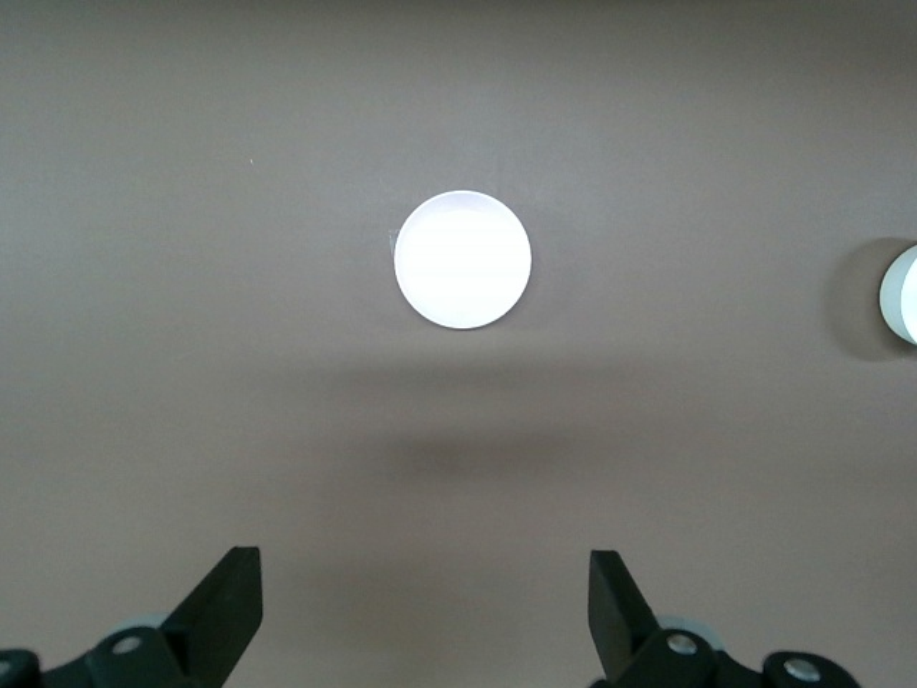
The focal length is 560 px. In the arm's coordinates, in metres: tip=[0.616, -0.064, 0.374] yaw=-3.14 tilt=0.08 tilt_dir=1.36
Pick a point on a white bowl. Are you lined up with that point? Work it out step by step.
White bowl: pixel (462, 260)
Spot straight below the gripper: (459, 348)
Error right in the image ≈ 0.004 m
Error up in the image ≈ 0.085 m
Image right, in the arm's axes = (cos(yaw), sin(yaw)) = (cos(-3.14), sin(-3.14)) = (-1.000, -0.002)
Image up, in the arm's axes = (-sin(yaw), cos(yaw)) = (0.002, -1.000)
Move = error right * image right + error up * image up = 0.004 * (-1.000, -0.002) + 0.085 * (0.002, -1.000) = (-0.004, -0.085) m
Goal = tip + move = (0.616, -0.064) + (-0.004, -0.085) = (0.612, -0.149) m
Length of the move = sqrt((-0.004)^2 + (-0.085)^2) = 0.085 m
Lined up (within 0.02 m)? 0.085 >= 0.02, so no
